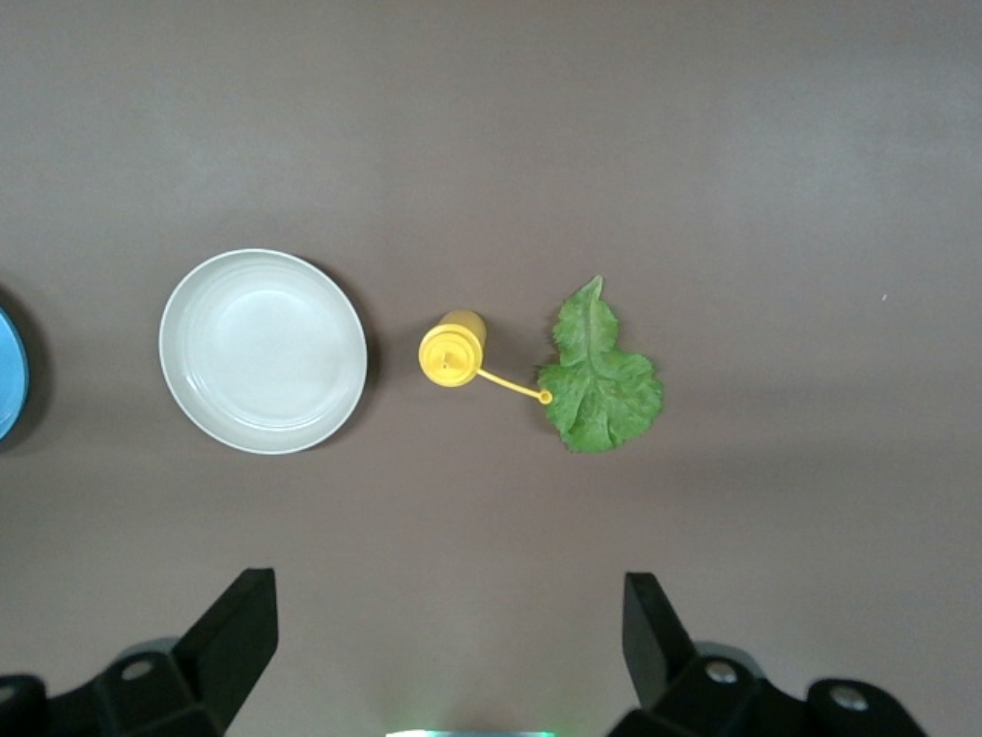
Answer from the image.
### If the camera rolled a full turn around its lens axis, which side of the image would the cream-white plate near (264, 353) be on, left or right?
left

### Which of the yellow squeeze bottle near (451, 349) or the leaf would come nearer the other if slid leftward in the camera's view?
the leaf

### To pass between the yellow squeeze bottle near (451, 349) and the leaf without going around either, which side of the leaf should the fingers skim past, right or left?
left

